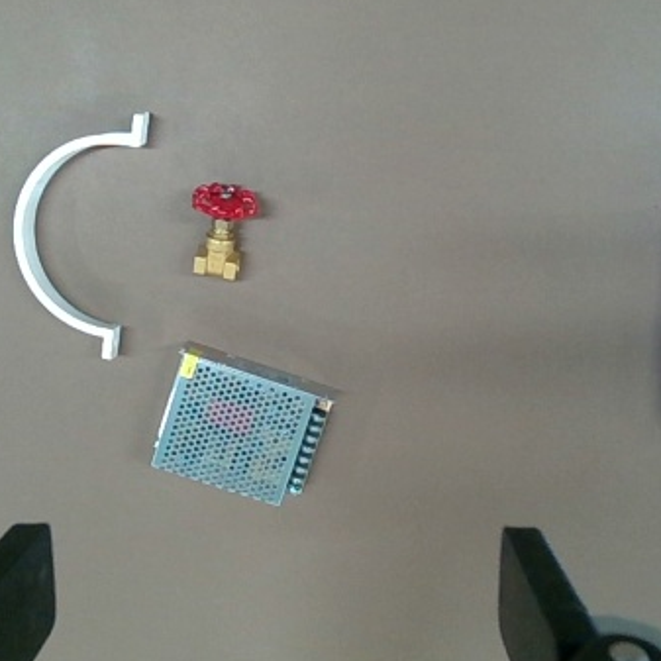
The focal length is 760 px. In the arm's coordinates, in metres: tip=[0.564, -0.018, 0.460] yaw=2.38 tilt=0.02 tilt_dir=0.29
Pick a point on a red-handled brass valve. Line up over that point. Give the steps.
Red-handled brass valve: pixel (228, 203)
Spot straight below the gripper: (317, 297)
Error right in the image ≈ -0.067 m
Error up in the image ≈ 0.079 m
Image right, in the arm's axes = (cos(yaw), sin(yaw)) = (cos(2.38), sin(2.38)) = (-0.724, 0.690)
Image up, in the arm's axes = (-sin(yaw), cos(yaw)) = (-0.690, -0.724)
Move = error right × image right + error up × image up = -0.067 × (-0.724, 0.690) + 0.079 × (-0.690, -0.724) = (-0.006, -0.103) m
Target = tip + move = (0.564, -0.018) + (-0.006, -0.103) = (0.558, -0.121) m
Length of the move = √((-0.006)² + (-0.103)²) = 0.103 m
Lined up already (within 0.02 m)? 0.103 ≥ 0.02, so no
